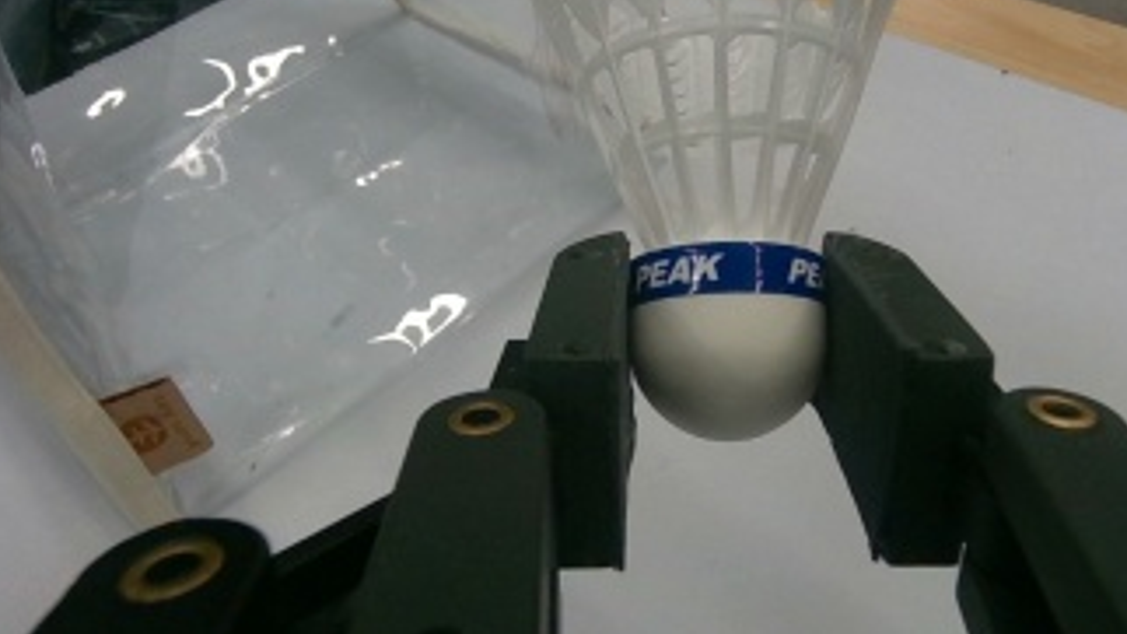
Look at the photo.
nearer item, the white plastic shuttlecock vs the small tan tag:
the white plastic shuttlecock
